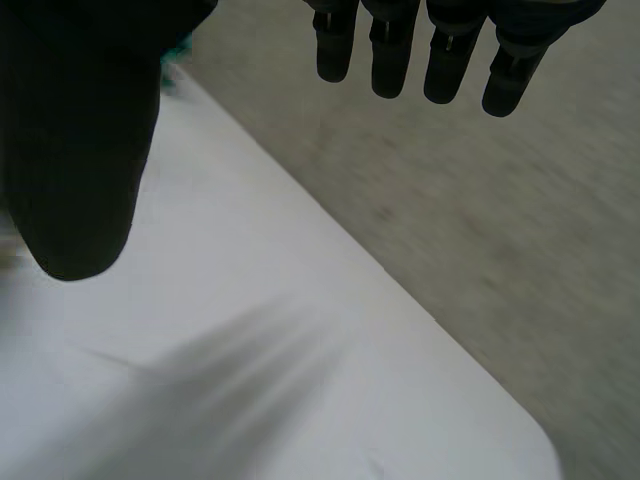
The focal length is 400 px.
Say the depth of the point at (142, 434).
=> About 226 mm from the camera.
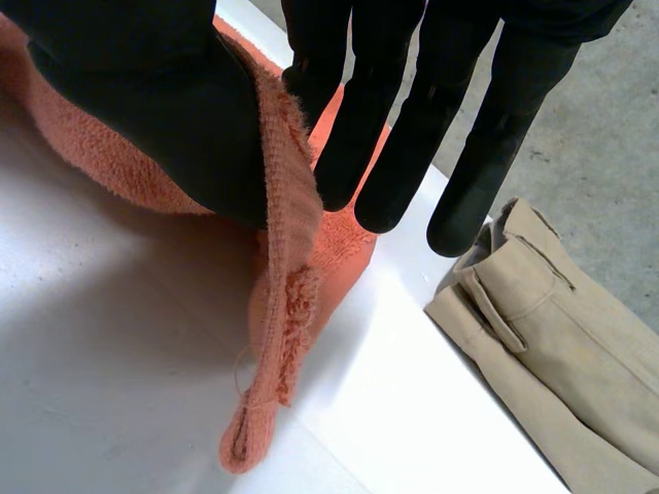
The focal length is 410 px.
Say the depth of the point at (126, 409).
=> About 114 mm from the camera.
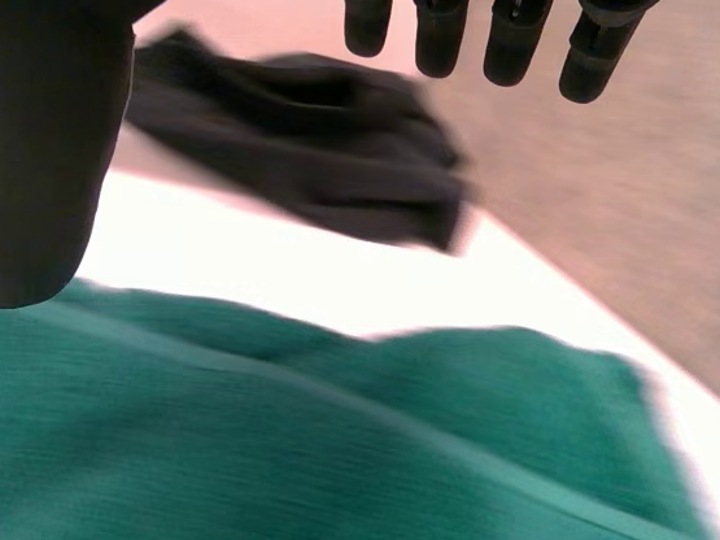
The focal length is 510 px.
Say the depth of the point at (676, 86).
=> About 632 mm from the camera.
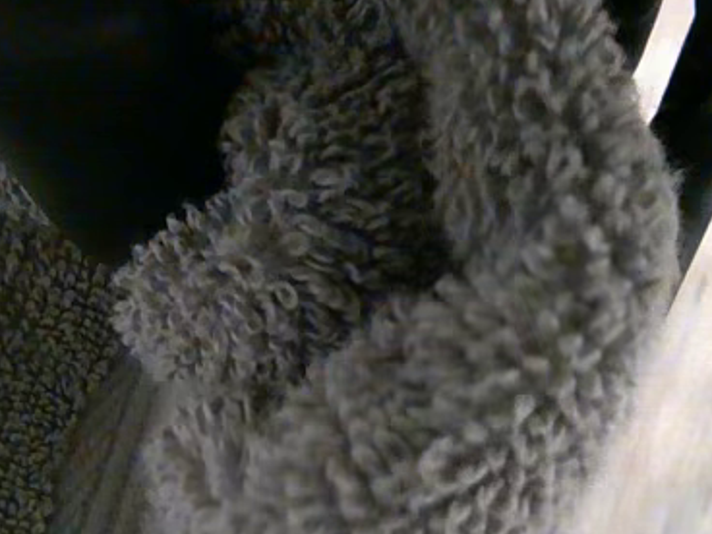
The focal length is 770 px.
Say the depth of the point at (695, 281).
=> About 585 mm from the camera.
